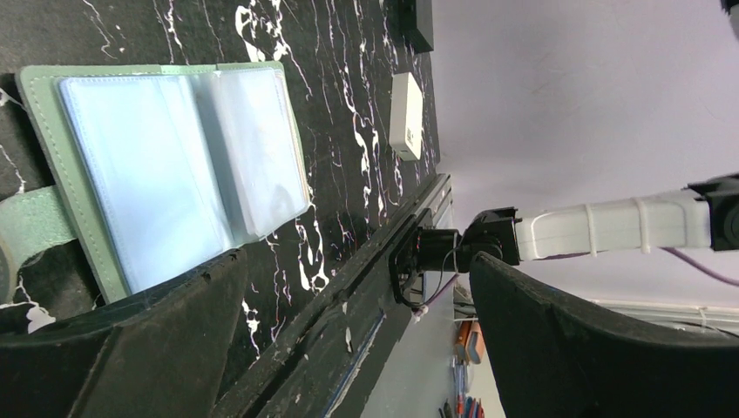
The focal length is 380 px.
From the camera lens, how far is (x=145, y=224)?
0.162m

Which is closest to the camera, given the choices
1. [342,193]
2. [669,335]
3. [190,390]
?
[669,335]

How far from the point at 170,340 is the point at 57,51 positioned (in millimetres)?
126

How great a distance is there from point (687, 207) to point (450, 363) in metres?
0.533

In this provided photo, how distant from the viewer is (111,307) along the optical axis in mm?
87

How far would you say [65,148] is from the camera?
13.5 cm

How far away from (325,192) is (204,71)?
14.8cm

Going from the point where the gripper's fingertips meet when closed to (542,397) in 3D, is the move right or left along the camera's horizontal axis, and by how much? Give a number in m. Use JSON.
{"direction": "right", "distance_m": 0.045}

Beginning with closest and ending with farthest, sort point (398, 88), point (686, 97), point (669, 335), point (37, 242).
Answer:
point (669, 335) < point (37, 242) < point (398, 88) < point (686, 97)

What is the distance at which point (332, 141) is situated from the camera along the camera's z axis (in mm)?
340

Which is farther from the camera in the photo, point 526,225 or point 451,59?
point 451,59

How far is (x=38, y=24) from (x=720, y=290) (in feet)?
3.218

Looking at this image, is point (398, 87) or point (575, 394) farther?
point (398, 87)

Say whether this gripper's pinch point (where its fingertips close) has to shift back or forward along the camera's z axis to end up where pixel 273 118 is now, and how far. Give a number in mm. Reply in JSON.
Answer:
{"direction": "forward", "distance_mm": 82}

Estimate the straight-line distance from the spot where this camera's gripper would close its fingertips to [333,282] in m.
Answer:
0.197

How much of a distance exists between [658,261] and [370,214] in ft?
2.088

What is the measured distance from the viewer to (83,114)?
0.138 metres

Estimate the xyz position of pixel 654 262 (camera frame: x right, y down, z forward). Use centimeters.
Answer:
(56.2, 9.6, 71.6)

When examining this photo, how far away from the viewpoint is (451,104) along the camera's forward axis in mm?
740

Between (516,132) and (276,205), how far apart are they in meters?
0.610

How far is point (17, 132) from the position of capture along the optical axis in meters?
0.130

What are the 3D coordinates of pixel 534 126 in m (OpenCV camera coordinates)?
(0.320, -0.160, 0.698)

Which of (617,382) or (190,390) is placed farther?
(190,390)

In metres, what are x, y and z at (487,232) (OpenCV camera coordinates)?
(0.160, 0.026, 0.484)

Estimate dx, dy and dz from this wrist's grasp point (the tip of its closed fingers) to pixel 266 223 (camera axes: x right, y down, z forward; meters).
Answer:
(-0.055, -0.011, 0.074)

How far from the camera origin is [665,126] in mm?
619

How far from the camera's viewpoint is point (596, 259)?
0.755 metres
